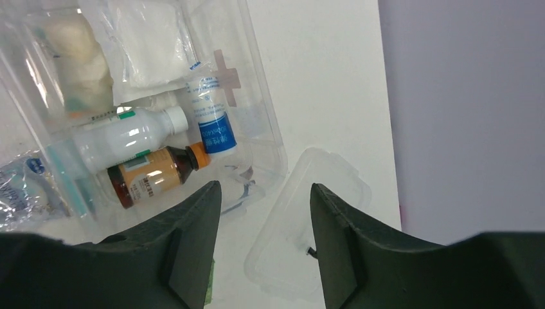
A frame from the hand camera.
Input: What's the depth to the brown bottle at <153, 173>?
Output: 27.2 centimeters
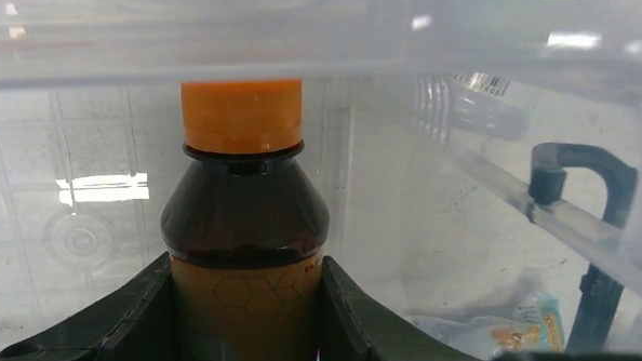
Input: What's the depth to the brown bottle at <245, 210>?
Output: 10.8 centimeters
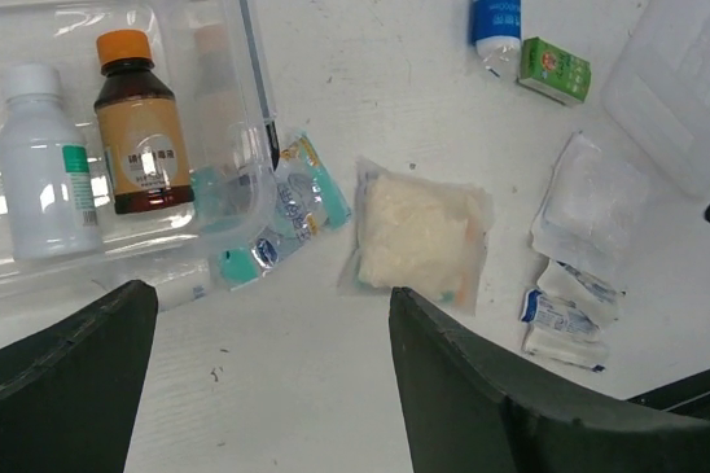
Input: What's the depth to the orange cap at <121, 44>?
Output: 30.4 centimeters
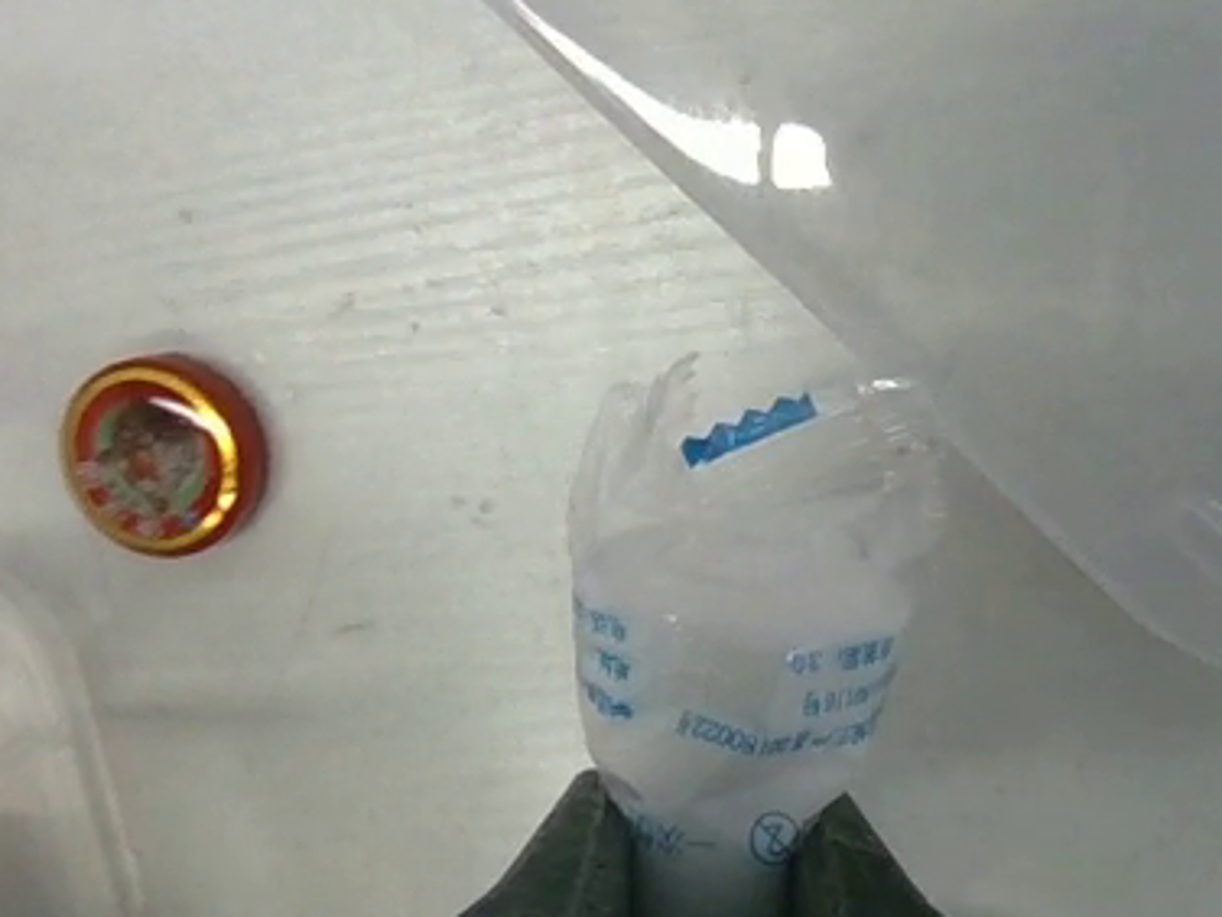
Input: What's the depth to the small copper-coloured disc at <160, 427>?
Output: 18.0 centimeters
